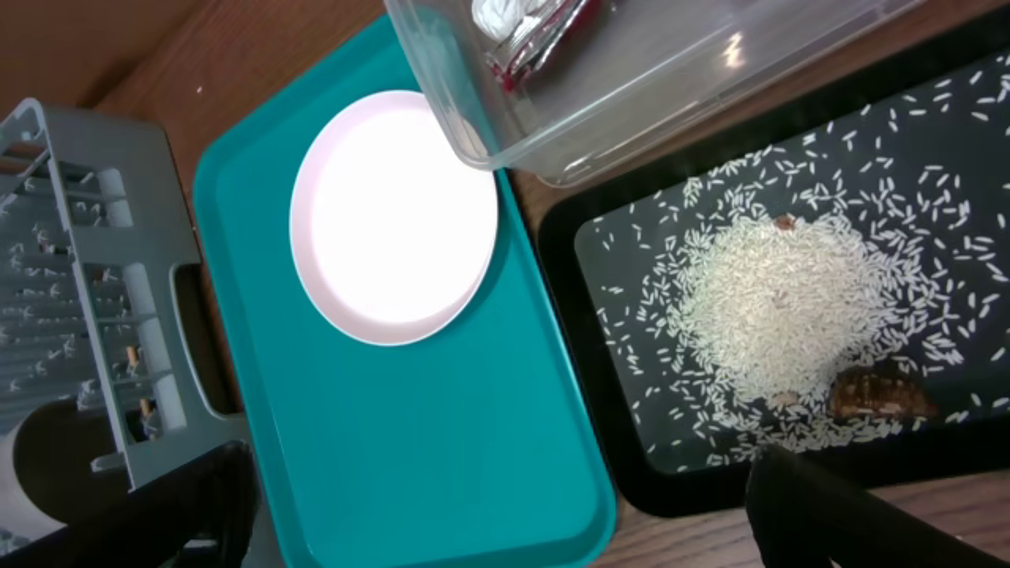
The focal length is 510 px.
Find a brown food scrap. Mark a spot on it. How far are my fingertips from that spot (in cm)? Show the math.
Where the fingertips would meet: pixel (498, 469), depth ≈ 9.5 cm
Brown food scrap: pixel (875, 393), depth ≈ 25.5 cm
Ahead = object depth - fingertip depth = 25.5 - 9.5 = 16.0 cm
Right of the fingertips ≈ 18.9 cm
Down from the fingertips ≈ 2.1 cm
Distance = sqrt(ahead^2 + right^2 + down^2) = sqrt(16.0^2 + 18.9^2 + 2.1^2) = 24.9 cm
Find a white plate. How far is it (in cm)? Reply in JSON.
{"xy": [395, 205], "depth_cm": 39.3}
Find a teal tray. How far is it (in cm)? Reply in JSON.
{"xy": [426, 440], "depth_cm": 38.7}
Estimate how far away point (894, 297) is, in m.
0.261
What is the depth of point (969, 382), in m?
0.248
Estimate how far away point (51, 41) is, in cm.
49.1
